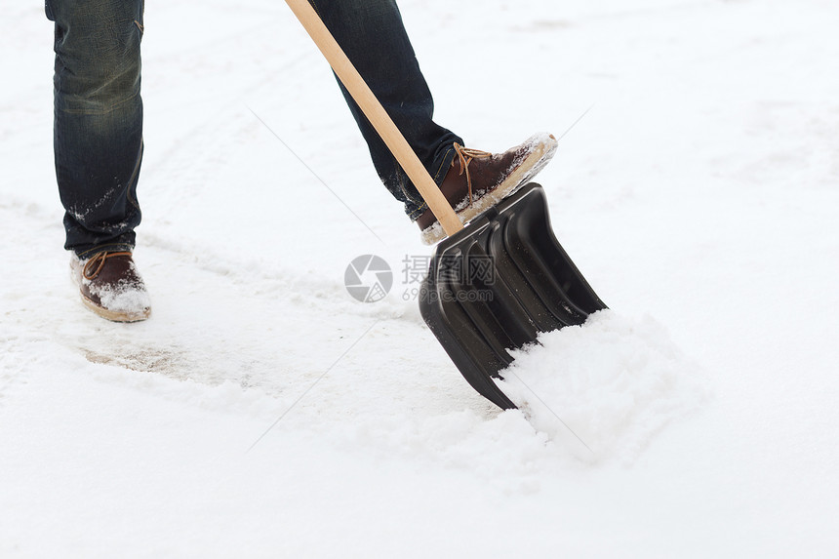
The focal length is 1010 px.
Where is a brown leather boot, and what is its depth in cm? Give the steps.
Pixel: (486, 179)
Endpoints: (418, 224), (553, 137)
Span in the image = √((553 − 418)² + (224 − 137)²) = 161 px
Physical span ≈ 30.8 cm
Depth = focal length × physical span / span in the image = 1010 × 30.8 / 161 = 193.2 cm
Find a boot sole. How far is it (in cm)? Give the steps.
Pixel: (499, 191)
Endpoints: (424, 243), (557, 144)
Span in the image = √((557 − 424)² + (243 − 144)²) = 166 px
Physical span ≈ 30.9 cm
Depth = focal length × physical span / span in the image = 1010 × 30.9 / 166 = 188.0 cm
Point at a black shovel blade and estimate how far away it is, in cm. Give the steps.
Pixel: (501, 290)
Endpoints: (460, 372), (544, 194)
Span in the image = √((544 − 460)² + (372 − 194)²) = 197 px
Physical span ≈ 34.5 cm
Depth = focal length × physical span / span in the image = 1010 × 34.5 / 197 = 176.9 cm
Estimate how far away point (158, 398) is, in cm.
173.7
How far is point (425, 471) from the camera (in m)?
1.584
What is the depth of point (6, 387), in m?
1.754
